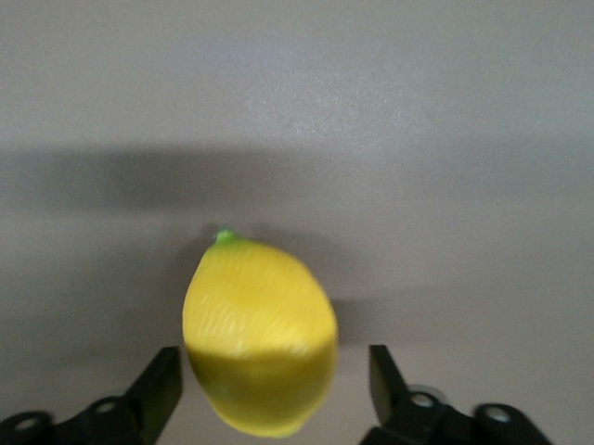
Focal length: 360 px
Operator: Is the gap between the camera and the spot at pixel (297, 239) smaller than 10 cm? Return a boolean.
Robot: false
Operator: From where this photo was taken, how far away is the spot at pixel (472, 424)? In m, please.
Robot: 0.101 m
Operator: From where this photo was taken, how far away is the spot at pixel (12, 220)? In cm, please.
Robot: 16.5 cm
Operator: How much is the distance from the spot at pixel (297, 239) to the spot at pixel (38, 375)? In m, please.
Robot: 0.150 m
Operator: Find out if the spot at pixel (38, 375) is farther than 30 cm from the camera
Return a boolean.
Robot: false
